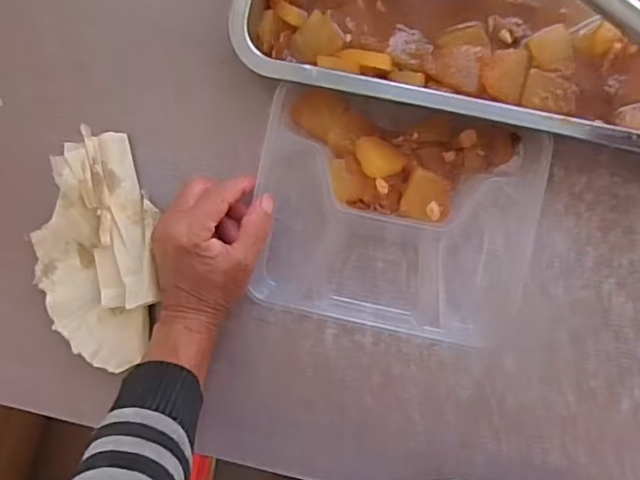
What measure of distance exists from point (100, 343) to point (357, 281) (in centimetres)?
21.3

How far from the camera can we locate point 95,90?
18.75 inches

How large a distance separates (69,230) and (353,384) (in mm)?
259

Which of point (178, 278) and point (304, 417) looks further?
point (304, 417)

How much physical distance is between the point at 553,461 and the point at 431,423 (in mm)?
100

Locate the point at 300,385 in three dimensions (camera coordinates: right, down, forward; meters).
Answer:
(-0.016, 0.118, 0.461)

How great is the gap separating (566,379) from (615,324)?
0.057 meters

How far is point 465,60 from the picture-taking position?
1.439 ft

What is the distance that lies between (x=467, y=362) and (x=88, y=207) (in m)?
0.324

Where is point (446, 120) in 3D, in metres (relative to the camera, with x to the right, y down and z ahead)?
(0.100, -0.095, 0.449)

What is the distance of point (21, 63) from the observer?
483 mm

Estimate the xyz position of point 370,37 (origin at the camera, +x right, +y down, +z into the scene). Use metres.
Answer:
(0.041, -0.163, 0.459)

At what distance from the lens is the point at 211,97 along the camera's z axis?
1.548ft

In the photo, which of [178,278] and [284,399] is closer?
[178,278]

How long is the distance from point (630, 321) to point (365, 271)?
209 mm

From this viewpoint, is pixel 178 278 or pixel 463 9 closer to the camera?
pixel 178 278

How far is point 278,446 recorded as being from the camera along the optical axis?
1.503 feet

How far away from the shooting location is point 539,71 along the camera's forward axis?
1.437ft

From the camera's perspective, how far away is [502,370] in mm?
453

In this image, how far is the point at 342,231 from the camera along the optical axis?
1.486ft

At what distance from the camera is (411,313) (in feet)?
1.493
